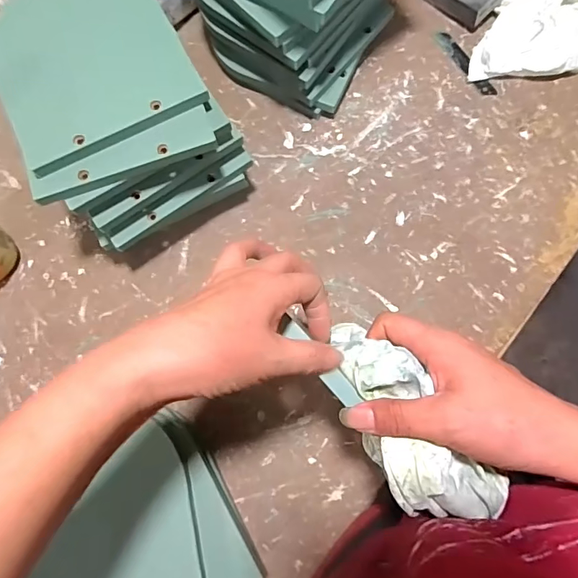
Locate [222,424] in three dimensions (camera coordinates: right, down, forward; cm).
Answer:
(-6.1, 12.4, 41.3)

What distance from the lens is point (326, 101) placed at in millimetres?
470

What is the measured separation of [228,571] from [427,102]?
0.49m

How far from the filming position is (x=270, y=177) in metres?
0.48

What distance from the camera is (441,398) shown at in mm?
250

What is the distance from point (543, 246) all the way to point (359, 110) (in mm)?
240

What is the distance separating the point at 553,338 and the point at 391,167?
104.7 cm

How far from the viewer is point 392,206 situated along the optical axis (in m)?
0.47

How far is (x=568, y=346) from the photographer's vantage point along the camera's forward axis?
125.9 centimetres

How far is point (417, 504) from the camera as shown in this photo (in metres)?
0.25

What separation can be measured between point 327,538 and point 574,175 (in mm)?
433

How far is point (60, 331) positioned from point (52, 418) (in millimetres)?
289

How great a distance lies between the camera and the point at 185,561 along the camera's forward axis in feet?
1.10

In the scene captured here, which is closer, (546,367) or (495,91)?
(495,91)

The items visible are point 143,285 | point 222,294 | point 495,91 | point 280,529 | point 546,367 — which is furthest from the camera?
point 546,367

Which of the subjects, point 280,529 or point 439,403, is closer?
point 439,403

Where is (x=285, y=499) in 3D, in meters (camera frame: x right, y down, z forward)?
(-0.004, 0.185, 0.401)

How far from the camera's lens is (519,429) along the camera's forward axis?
232mm

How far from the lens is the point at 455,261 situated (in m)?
0.45

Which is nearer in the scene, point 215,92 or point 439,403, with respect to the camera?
point 439,403

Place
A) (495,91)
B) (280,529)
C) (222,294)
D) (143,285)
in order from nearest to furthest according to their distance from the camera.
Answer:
(222,294) → (280,529) → (143,285) → (495,91)

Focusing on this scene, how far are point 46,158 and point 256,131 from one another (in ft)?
0.74

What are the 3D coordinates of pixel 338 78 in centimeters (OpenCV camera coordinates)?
(5.3, -22.7, 47.4)
